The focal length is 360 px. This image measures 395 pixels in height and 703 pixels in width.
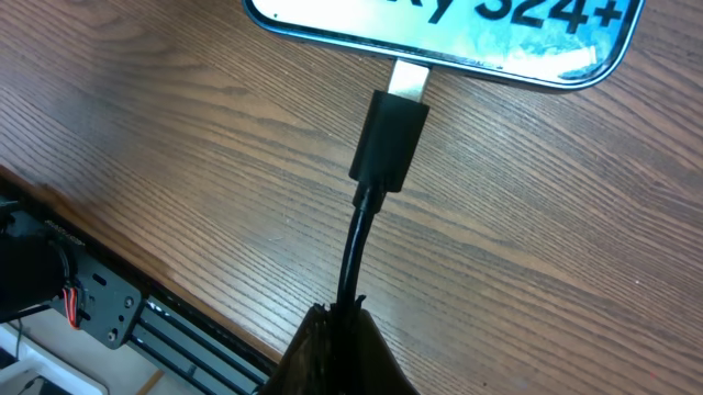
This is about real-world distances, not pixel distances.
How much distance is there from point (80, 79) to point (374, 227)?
12.33 inches

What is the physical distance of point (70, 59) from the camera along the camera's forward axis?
338 mm

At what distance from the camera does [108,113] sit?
1.103ft

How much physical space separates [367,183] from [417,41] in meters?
0.03

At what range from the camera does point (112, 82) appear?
33.2 cm

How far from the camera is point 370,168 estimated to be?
0.08 m

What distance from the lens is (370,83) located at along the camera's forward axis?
286 mm

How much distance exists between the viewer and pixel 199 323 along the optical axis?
0.33 metres

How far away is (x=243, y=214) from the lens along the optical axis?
31.9 centimetres

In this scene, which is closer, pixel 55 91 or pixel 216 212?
pixel 216 212

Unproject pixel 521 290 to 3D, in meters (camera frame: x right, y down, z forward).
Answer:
(0.136, 0.074, 0.280)

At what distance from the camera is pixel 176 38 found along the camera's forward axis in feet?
1.03

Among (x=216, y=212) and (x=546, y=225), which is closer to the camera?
(x=546, y=225)

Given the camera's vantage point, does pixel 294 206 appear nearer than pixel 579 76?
No

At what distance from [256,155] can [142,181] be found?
4.74 inches

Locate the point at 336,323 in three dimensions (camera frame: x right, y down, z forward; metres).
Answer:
(-0.003, 0.030, 0.083)

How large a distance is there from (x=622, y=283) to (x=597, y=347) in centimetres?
5.4

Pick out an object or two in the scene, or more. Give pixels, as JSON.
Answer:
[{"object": "slim teal-screened phone", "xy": [441, 26]}, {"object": "thin black charger cable", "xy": [354, 247]}]
